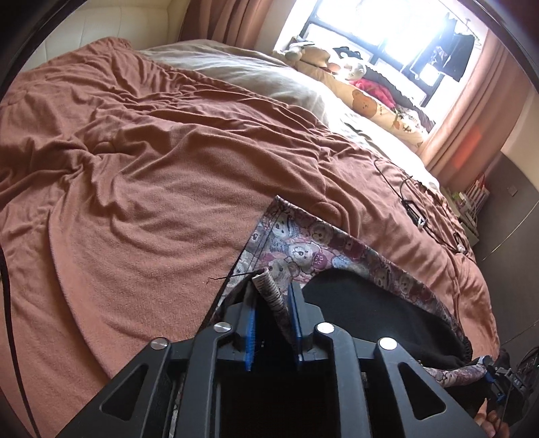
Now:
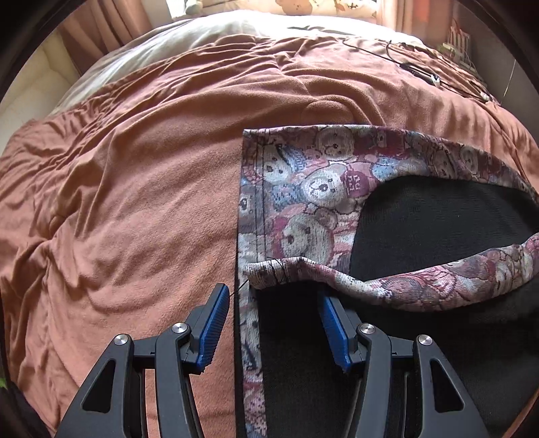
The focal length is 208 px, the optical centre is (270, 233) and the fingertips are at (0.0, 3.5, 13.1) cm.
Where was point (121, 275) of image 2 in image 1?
[151, 225]
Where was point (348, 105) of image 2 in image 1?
[343, 214]
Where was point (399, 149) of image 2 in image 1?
[357, 255]
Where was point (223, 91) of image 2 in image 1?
[277, 159]
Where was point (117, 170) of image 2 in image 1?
[181, 156]
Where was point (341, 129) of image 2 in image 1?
[328, 227]
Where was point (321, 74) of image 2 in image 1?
[340, 184]
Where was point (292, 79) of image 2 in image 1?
[321, 177]
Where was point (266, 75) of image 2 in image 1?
[307, 163]
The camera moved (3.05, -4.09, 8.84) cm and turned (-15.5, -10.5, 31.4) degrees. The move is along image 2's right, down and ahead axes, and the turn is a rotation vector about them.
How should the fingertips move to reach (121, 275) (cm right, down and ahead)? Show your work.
Same point in image 1: (151, 225)
Lens distortion: too large to triangulate
Depth by eye ~ 14.3 cm
Right of the camera ~ -12.9 cm
Down from the camera ~ 3.6 cm
From the fingertips = (right, down, depth) - fingertips = (-12.9, 3.6, 14.3) - (0.0, 3.5, 13.1) = (-12.9, 0.1, 1.2) cm
Between the fingers? no
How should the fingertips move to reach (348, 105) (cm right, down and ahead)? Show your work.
Same point in image 1: (343, 214)
Lens distortion: too large to triangulate
Depth by eye ~ 17.3 cm
Right of the camera ~ 8.1 cm
Down from the camera ~ -13.2 cm
From the fingertips = (right, down, depth) - fingertips = (8.1, -13.2, 17.3) - (0.0, 3.5, 13.1) = (8.1, -16.7, 4.2) cm
Between the fingers? no
